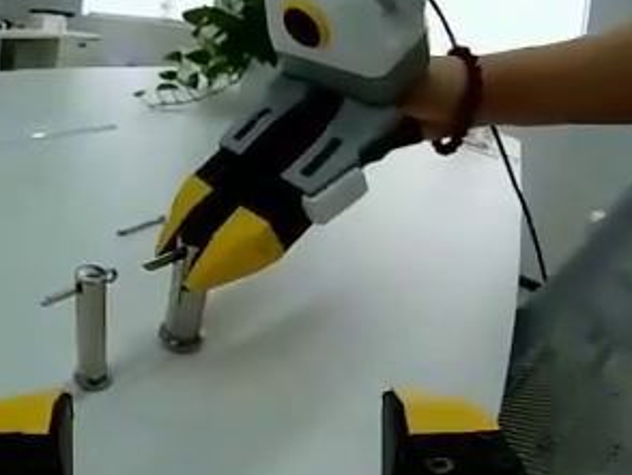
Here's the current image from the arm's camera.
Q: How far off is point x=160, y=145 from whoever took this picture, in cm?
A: 57.5 cm.
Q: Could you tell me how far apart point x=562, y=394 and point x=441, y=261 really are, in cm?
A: 19.9 cm.
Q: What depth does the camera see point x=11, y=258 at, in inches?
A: 10.2 in.
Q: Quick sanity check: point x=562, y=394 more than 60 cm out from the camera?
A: No.
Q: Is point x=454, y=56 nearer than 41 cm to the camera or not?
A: Yes.
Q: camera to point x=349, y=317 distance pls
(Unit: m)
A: 0.311 m.
